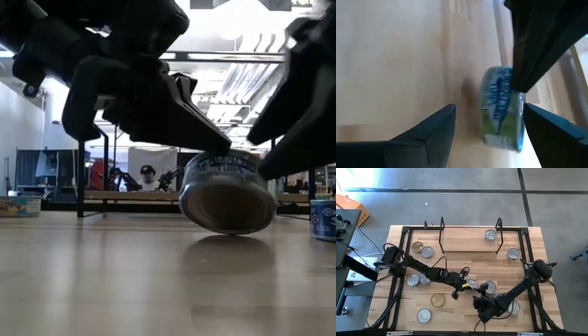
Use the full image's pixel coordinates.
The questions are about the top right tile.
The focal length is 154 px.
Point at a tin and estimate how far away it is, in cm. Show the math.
Location: (502, 109)
Edge pixels: (501, 147), (504, 66)
Apparent span = √((504 − 501)² + (147 − 66)²) = 81 px
True span ≈ 6.8 cm
Distance = focal length × true span ÷ apparent span = 154 × 6.8 ÷ 81 = 12.9 cm
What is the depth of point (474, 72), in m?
0.19
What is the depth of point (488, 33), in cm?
23.5
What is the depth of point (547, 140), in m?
0.08
